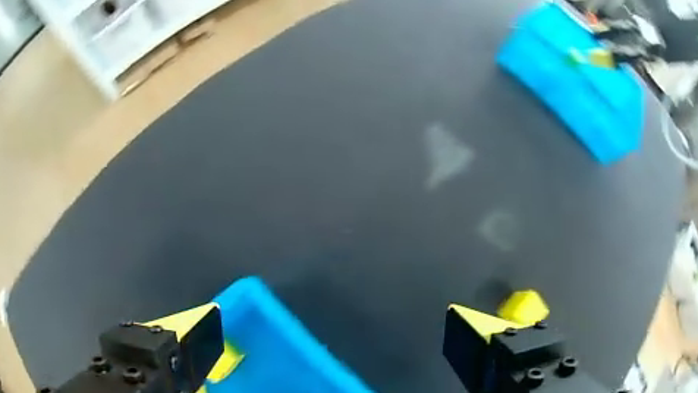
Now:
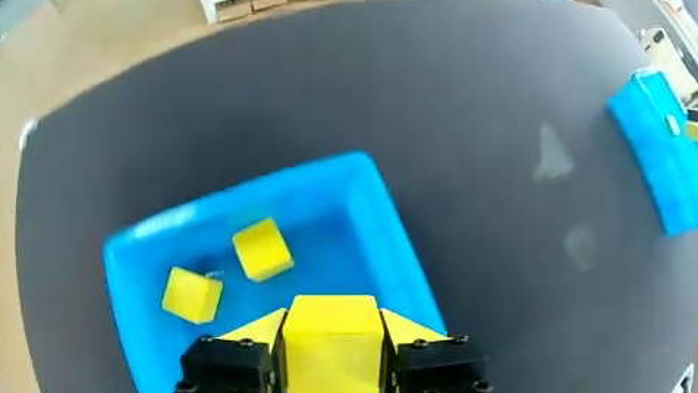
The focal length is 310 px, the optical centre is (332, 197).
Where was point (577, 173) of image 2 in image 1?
[478, 158]
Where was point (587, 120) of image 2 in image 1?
[478, 91]
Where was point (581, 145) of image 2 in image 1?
[477, 124]
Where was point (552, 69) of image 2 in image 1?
[427, 54]
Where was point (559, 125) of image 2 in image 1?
[447, 115]
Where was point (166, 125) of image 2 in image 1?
[106, 266]
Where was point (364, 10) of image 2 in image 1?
[224, 84]
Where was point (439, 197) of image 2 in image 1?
[339, 248]
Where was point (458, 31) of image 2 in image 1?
[318, 63]
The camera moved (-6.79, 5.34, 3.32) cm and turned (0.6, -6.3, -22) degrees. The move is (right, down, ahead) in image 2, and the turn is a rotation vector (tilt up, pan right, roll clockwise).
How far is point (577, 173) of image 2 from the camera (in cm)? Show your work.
Same point in image 1: (478, 158)
Lens distortion: too large to triangulate
Estimated depth ~ 25.4 cm
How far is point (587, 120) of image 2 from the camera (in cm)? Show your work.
Same point in image 1: (478, 91)
Lens distortion: too large to triangulate
Estimated depth ~ 27.9 cm
